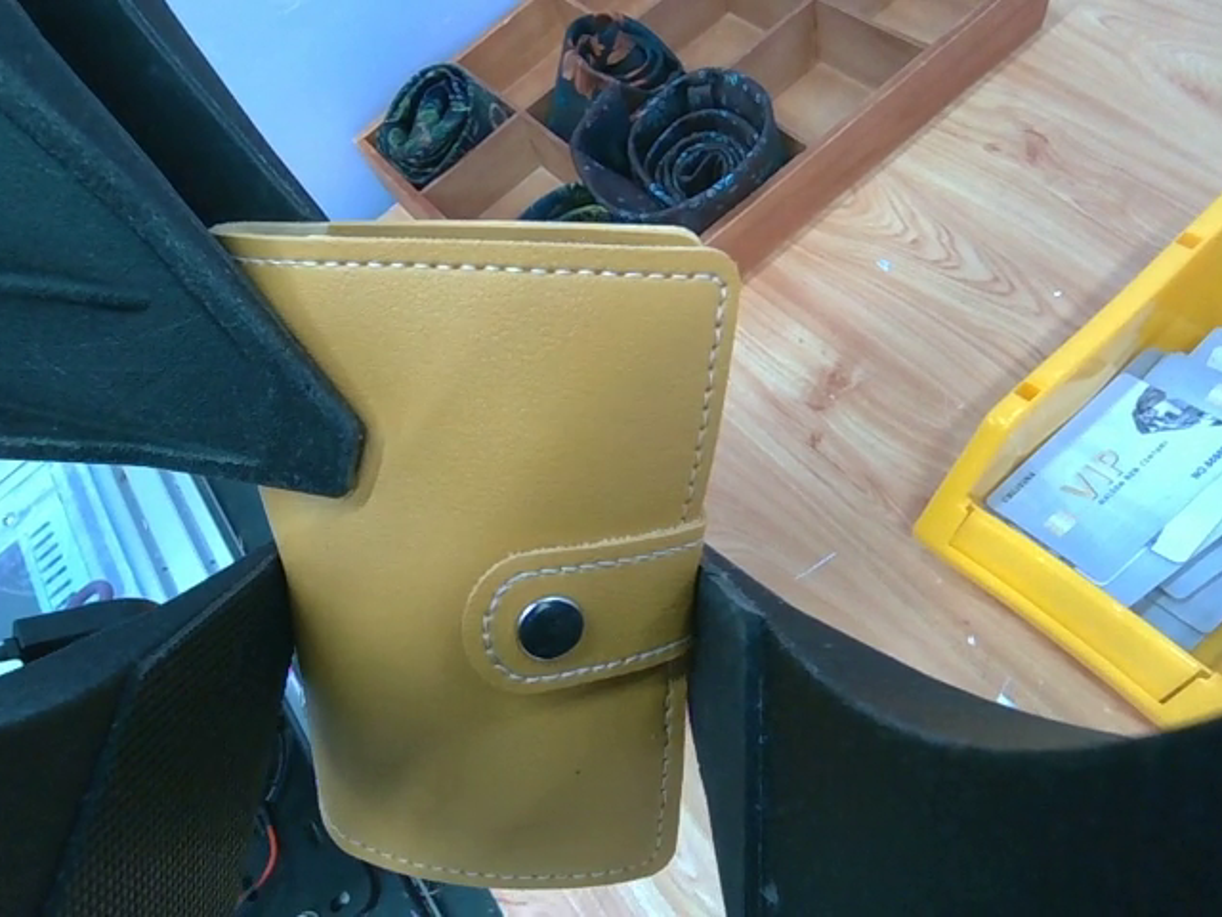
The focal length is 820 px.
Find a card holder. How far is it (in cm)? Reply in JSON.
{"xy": [520, 344], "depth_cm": 10.1}
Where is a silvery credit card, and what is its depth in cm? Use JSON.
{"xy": [1144, 447], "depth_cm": 33.6}
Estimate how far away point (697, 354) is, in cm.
10.5
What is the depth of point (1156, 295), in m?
0.313
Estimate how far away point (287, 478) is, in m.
0.111
